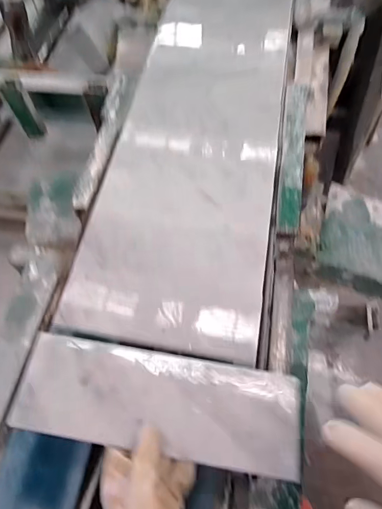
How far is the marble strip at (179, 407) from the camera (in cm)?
42.3
